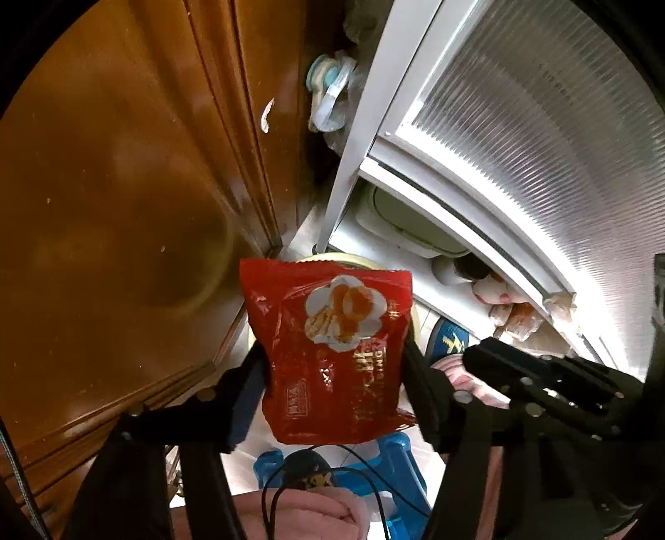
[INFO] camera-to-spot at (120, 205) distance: 7.8 cm
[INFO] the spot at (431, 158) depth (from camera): 15.5 cm
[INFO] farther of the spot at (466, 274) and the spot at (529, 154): The spot at (466, 274)
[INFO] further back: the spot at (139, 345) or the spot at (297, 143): The spot at (297, 143)
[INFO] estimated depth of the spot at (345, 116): 18.4 cm
